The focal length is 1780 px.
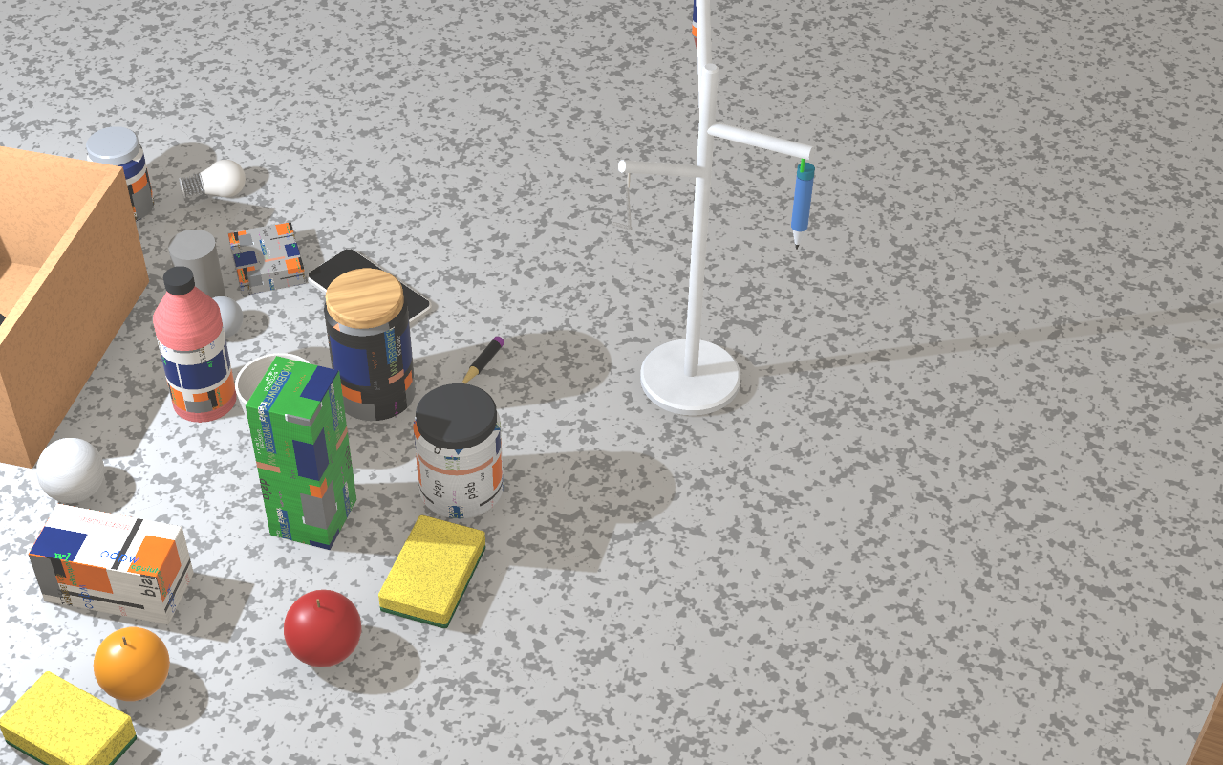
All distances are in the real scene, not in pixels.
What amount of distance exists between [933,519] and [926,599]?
0.342 feet

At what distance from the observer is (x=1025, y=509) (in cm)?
184.9

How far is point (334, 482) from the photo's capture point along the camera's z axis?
176.6 centimetres

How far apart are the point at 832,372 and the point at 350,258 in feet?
1.904

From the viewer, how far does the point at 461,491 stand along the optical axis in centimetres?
179.1

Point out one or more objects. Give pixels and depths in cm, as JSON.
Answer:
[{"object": "box", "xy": [267, 258], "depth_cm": 206.1}, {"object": "marker", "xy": [483, 359], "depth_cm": 197.4}]

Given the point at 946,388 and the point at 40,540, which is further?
the point at 946,388

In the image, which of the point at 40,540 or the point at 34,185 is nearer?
the point at 40,540

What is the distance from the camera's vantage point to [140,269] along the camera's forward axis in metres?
2.044

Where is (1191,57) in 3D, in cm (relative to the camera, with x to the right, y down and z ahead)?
(78.7, -44.0, 241.3)

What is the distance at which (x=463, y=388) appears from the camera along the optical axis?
1792 mm

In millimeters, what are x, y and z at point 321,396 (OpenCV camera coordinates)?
(-274, 13, 1682)

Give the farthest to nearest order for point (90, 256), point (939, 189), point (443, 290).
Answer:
1. point (939, 189)
2. point (443, 290)
3. point (90, 256)

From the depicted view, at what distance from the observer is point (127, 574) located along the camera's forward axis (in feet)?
5.521

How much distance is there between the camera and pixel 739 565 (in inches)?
70.54

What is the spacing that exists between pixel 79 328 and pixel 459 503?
47.0 centimetres

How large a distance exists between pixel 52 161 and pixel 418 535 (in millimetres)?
606

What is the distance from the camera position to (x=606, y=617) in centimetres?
174.4
